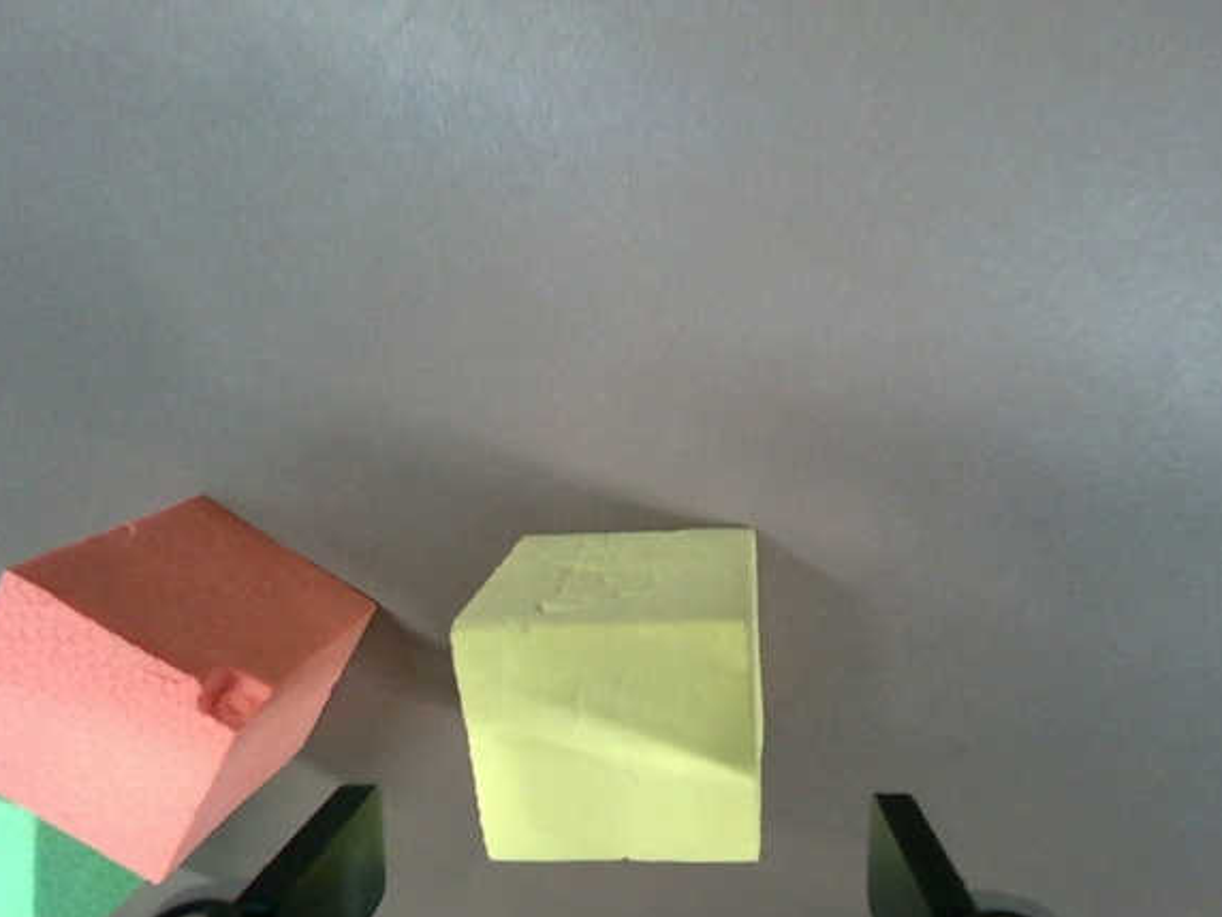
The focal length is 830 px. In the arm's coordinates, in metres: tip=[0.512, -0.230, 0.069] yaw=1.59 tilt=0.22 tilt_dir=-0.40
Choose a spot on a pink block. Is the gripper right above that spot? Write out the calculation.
Pink block: pixel (171, 650)
Going straight down, the gripper lands at: (638, 790)
Gap right in the picture ≈ -0.103 m
Gap up in the picture ≈ 0.030 m
Picture right, in the arm's axes = (cos(yaw), sin(yaw)) = (cos(1.59), sin(1.59)) = (-0.019, 1.000)
Picture up, in the arm's axes = (-sin(yaw), cos(yaw)) = (-1.000, -0.019)
Move = gap right × picture right + gap up × picture up = -0.103 × (-0.019, 1.000) + 0.030 × (-1.000, -0.019) = (-0.028, -0.104) m
Target = tip + move = (0.512, -0.230) + (-0.028, -0.104) = (0.484, -0.334) m
Length of the move = √((-0.028)² + (-0.104)²) = 0.108 m
Lined up (within 0.02 m)? 0.108 ≥ 0.02, so no
